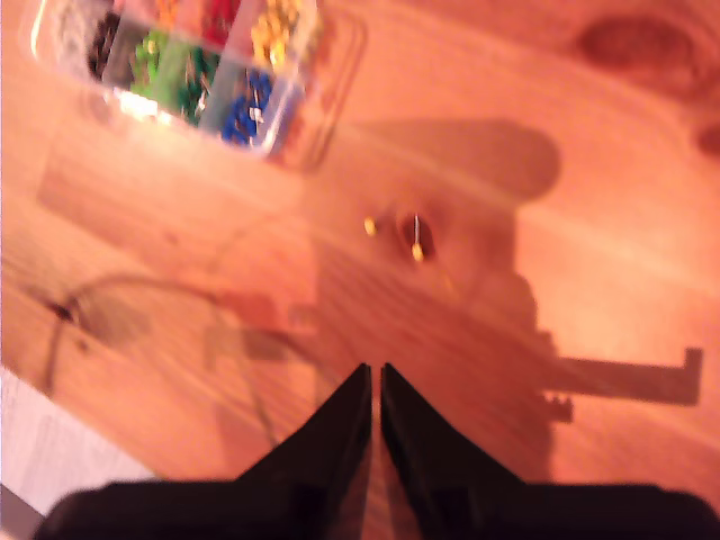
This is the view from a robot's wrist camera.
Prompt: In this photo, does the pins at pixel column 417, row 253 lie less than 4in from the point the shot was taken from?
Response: No.

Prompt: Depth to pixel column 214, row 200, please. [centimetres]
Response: Depth: 21.9cm.

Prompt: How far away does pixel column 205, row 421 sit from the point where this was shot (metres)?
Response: It's 0.227m away.

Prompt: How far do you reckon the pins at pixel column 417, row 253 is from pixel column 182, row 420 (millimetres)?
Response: Around 132mm, point to point.

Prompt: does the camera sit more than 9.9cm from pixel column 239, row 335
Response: Yes.

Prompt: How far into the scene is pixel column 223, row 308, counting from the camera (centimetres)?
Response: That's 22.1cm.

